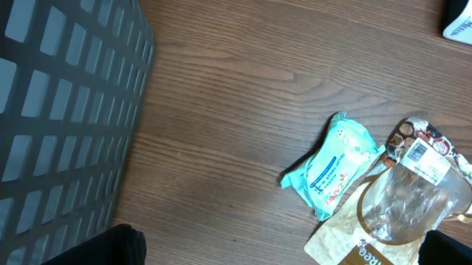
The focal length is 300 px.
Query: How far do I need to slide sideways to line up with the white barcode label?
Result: 174 mm right, roughly.
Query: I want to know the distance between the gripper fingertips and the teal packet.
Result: About 264 mm from the teal packet.
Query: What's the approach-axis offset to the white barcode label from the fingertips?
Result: 241 mm from the fingertips.
